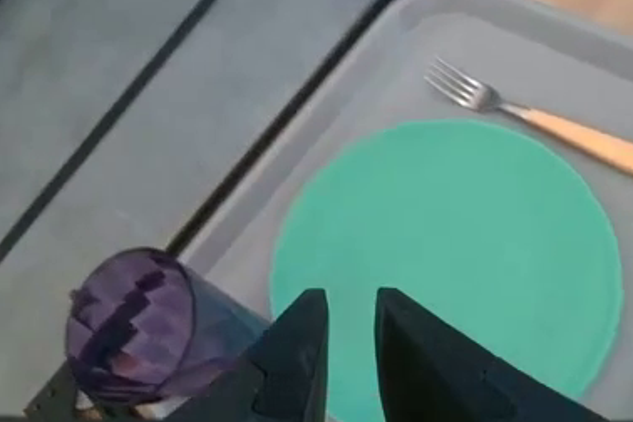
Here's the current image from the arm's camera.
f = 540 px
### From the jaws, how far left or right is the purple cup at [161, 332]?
Left 3.8 inches.

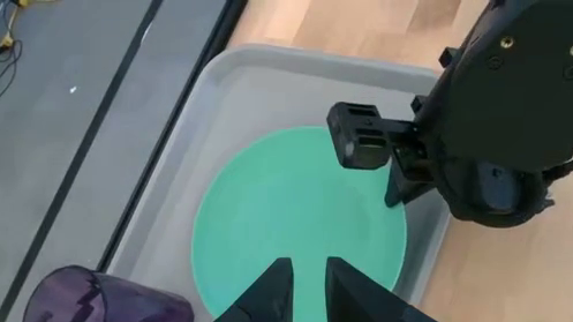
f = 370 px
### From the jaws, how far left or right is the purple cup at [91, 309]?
Left 7.0 inches.

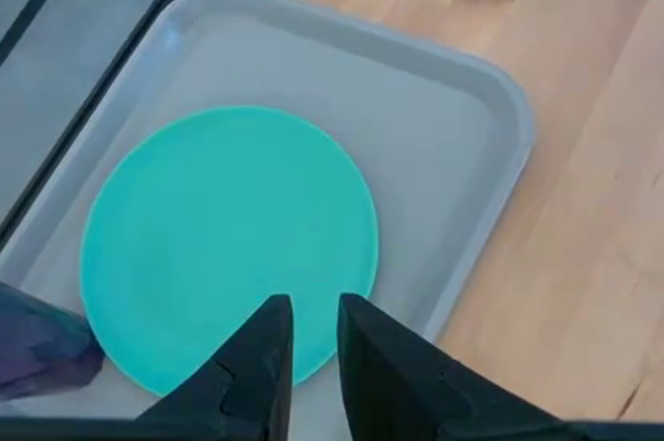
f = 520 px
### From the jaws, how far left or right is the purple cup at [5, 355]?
Left 6.6 inches.

